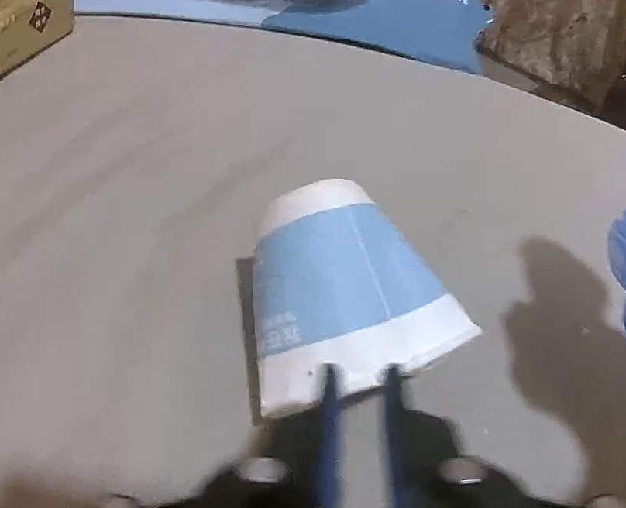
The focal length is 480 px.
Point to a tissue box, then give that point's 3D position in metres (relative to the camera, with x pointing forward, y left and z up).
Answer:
(5, 25), at (0.295, 0.255, 0.185)

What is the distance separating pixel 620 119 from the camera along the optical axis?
1034mm

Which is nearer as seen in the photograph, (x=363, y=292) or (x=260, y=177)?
(x=363, y=292)

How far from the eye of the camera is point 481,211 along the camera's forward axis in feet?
0.849

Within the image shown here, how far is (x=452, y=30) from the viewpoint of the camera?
512mm

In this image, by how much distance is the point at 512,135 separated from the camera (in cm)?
33.0

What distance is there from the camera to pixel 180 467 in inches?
5.63

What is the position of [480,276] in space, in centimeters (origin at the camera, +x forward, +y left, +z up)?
(22.2, -8.1, -1.1)

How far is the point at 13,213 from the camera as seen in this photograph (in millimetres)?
216

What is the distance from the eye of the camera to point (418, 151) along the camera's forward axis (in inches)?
11.57

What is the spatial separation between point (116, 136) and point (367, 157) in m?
0.155

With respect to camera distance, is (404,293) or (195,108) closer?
(404,293)

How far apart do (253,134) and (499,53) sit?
209.5 cm

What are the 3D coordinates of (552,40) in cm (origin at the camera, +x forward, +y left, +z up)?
(176.9, -103.3, 96.0)

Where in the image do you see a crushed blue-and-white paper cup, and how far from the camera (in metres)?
(349,296), 0.147 metres

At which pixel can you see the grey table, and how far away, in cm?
[47, 238], 20.6 cm

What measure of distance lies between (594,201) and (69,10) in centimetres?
48.1

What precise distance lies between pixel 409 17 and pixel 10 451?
1.854ft

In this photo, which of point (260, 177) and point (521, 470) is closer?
point (521, 470)

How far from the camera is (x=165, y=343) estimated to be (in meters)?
0.176
